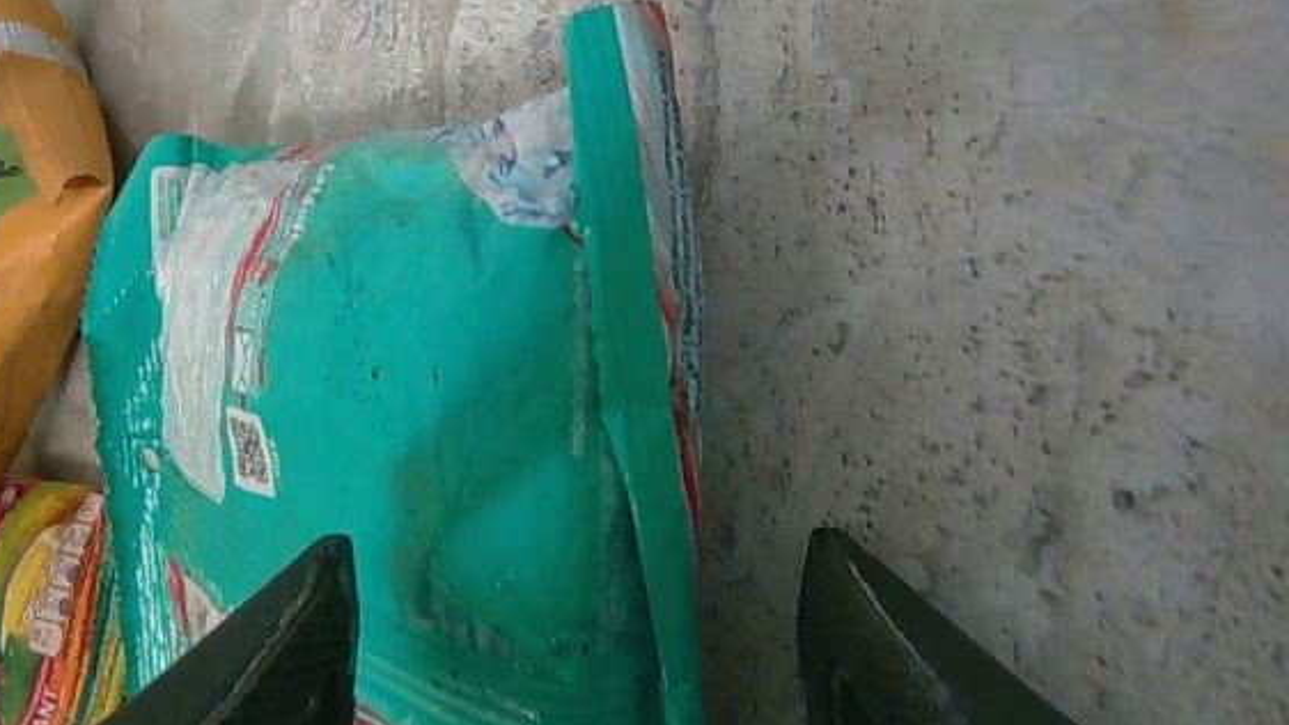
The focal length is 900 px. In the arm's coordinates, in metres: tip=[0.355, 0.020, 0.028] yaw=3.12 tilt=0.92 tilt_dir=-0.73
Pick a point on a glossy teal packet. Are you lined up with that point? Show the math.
Glossy teal packet: at (420, 462)
Going straight down, the gripper lands at: (583, 581)
Error right in the picture ≈ -0.013 m
Error up in the picture ≈ 0.012 m
Picture right, in the arm's axes = (cos(yaw), sin(yaw)) = (cos(3.12), sin(3.12)) = (-1.000, 0.022)
Picture up, in the arm's axes = (-sin(yaw), cos(yaw)) = (-0.022, -1.000)
Move = error right × picture right + error up × picture up = -0.013 × (-1.000, 0.022) + 0.012 × (-0.022, -1.000) = (0.013, -0.012) m
New position = tip + move = (0.355, 0.020) + (0.013, -0.012) = (0.368, 0.008) m
Distance to move = √(0.013² + (-0.012)²) = 0.018 m
Lined up (within 0.02 m)? 0.018 < 0.02, so yes
